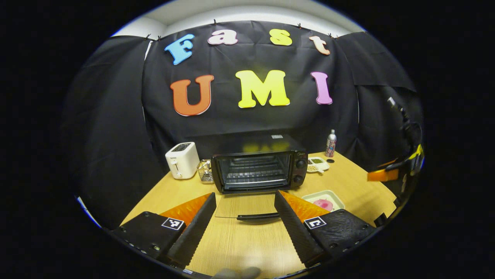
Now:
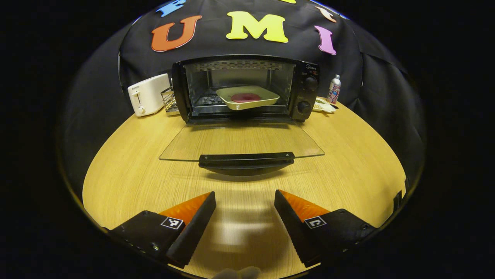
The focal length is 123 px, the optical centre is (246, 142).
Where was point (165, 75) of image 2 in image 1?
[193, 145]
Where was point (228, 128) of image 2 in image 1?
[248, 196]
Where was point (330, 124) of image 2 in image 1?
[322, 183]
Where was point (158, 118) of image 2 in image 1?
[194, 183]
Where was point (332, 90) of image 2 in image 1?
[329, 146]
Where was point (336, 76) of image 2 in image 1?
[332, 132]
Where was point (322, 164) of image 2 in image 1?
hidden
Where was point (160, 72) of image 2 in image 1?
[186, 137]
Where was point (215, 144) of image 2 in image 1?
[242, 207]
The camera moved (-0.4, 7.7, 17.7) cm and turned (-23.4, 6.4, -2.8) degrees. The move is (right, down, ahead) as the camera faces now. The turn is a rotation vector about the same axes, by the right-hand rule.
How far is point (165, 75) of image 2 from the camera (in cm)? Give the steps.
Same point in image 1: (193, 145)
Lens distortion: too large to triangulate
Depth by eye ≈ 37.6 cm
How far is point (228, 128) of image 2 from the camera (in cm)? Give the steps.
Same point in image 1: (248, 196)
Lens distortion: too large to triangulate
Depth by eye ≈ 28.2 cm
